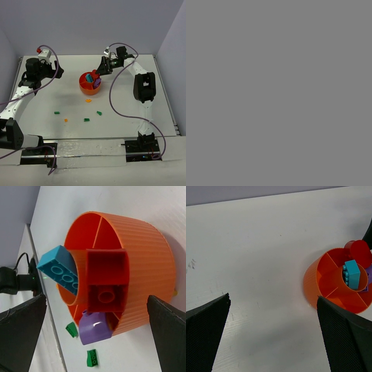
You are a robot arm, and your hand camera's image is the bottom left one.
teleop check: sideways distance from claw to the red brick @ (107,279) in centimeters? Leave out the unit. Count right as positive. -> +1
What is the distance between the camera and the red brick @ (107,279) in centimeters? Leave out the unit. -> 14
